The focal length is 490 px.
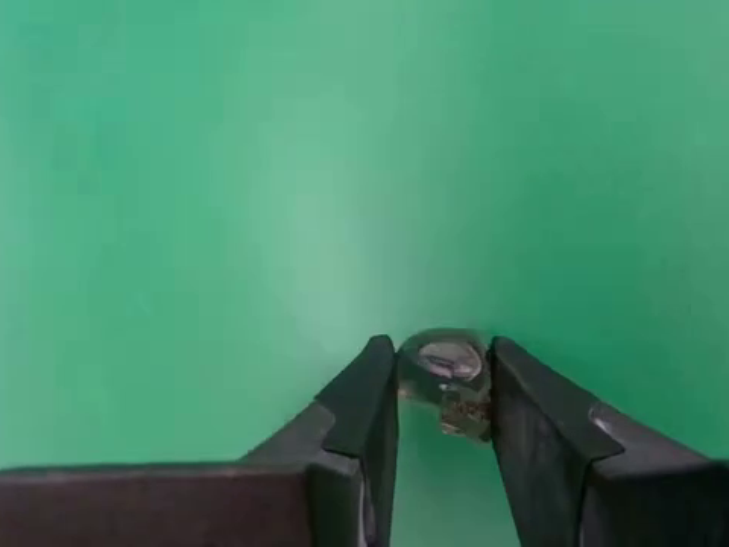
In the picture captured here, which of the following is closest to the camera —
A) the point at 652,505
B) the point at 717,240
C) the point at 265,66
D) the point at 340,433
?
the point at 652,505

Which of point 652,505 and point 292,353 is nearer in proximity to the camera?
point 652,505

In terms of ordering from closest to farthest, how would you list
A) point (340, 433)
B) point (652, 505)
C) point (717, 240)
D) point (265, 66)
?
1. point (652, 505)
2. point (340, 433)
3. point (717, 240)
4. point (265, 66)

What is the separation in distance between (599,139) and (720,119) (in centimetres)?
3.1

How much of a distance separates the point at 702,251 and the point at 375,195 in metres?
0.08

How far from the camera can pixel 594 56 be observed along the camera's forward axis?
0.12 meters

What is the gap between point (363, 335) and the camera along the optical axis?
0.12m

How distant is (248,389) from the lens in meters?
0.13

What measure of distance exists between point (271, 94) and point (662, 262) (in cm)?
11.1

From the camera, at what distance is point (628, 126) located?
0.396 ft

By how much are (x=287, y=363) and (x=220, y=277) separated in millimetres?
29

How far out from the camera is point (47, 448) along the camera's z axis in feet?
0.43

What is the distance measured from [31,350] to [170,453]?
49mm

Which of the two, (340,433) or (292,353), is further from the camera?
(292,353)

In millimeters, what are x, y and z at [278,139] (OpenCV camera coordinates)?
(-23, -36, 135)

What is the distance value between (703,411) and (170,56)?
16.8cm

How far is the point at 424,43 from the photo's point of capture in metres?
0.13

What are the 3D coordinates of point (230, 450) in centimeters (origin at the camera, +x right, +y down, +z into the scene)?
(-3.3, 4.4, 12.4)

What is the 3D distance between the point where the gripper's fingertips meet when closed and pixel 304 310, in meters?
0.04

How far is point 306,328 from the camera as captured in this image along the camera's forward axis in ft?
0.41

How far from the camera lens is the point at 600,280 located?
0.12 meters

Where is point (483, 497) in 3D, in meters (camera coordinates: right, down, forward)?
(0.028, 0.052, 0.112)

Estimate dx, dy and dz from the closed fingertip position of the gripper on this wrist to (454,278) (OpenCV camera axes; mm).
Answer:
(5, -19, 13)

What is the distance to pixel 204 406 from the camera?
0.13m

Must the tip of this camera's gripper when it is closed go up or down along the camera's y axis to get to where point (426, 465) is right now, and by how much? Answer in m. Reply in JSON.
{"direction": "down", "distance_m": 0.025}

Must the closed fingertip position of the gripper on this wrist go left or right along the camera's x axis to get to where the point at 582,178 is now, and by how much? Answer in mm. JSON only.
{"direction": "right", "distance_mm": 37}

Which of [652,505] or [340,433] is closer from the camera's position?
[652,505]
